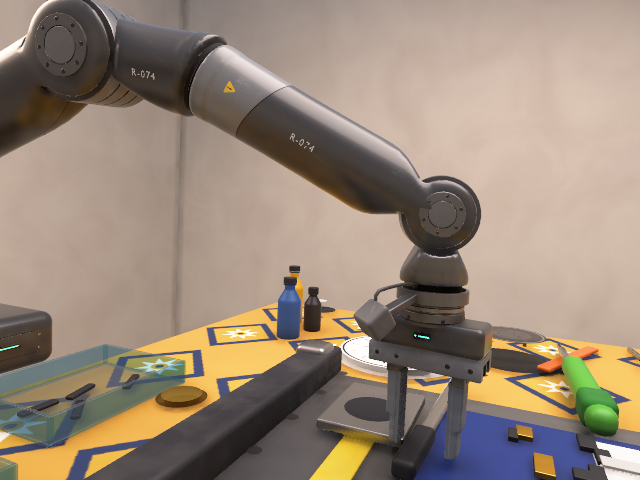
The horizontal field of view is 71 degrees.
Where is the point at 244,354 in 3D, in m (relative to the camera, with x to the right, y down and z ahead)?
(-0.141, 0.214, 0.833)

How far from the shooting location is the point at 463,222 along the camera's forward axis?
1.305 ft

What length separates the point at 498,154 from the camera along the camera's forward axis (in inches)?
83.96

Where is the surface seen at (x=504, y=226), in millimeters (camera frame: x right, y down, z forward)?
(883, -65, 2133)

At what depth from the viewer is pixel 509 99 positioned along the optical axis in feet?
6.908

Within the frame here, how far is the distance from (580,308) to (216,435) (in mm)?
2051

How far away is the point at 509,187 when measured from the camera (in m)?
2.118

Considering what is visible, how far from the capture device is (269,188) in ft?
8.649

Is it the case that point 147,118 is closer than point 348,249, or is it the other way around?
point 348,249

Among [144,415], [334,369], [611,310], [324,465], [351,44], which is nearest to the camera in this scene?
[324,465]

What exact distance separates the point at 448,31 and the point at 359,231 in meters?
1.093

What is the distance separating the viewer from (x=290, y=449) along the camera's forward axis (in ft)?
1.541

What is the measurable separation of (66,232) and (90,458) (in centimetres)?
201.3

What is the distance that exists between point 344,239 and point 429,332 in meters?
2.041

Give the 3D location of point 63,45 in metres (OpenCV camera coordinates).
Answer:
(-0.250, -0.190, 0.435)

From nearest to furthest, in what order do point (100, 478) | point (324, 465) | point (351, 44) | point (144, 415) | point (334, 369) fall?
point (100, 478) → point (324, 465) → point (144, 415) → point (334, 369) → point (351, 44)

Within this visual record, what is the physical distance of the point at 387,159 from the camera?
41.0 centimetres

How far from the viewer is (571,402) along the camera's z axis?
673mm

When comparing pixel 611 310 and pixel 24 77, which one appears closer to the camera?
pixel 24 77

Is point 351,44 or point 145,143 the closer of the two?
point 351,44

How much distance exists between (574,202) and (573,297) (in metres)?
0.431

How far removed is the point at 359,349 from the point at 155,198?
2212mm

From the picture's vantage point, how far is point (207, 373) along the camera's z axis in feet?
2.387
